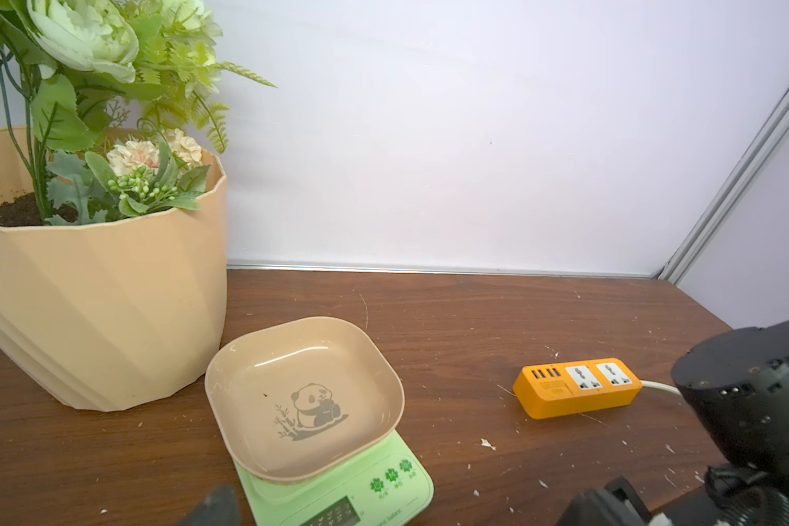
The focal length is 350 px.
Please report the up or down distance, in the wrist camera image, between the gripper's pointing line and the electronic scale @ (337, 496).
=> 16.5 centimetres down
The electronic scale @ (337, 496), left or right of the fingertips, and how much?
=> 5.2 centimetres to the left
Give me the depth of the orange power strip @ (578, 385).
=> 41.3 centimetres
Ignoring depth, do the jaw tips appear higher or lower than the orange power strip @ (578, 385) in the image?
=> lower
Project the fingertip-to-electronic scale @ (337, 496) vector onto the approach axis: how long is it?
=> 11.5 centimetres
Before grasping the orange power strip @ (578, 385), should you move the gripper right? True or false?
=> true
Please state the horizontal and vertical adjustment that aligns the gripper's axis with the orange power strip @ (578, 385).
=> 20.4 centimetres to the right and 18.7 centimetres down
